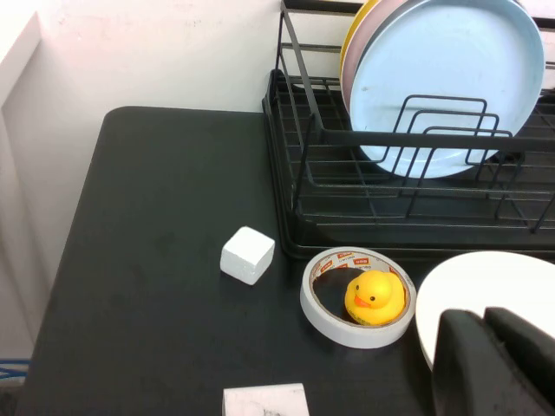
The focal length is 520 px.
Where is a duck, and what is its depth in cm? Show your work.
Position in the image: (375, 295)
Edges: (344, 298), (404, 298)
Apparent span = 404 - 344 = 60 px
Physical span ~ 4.9 cm
Distance = focal length * physical span / apparent span = 520 * 4.9 / 60 = 42.5 cm
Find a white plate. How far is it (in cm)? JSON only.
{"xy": [455, 48], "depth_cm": 49.0}
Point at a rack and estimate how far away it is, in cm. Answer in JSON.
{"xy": [336, 198], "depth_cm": 54.6}
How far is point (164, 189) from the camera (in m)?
0.549
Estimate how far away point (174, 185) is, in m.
0.556
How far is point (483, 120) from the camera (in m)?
0.539
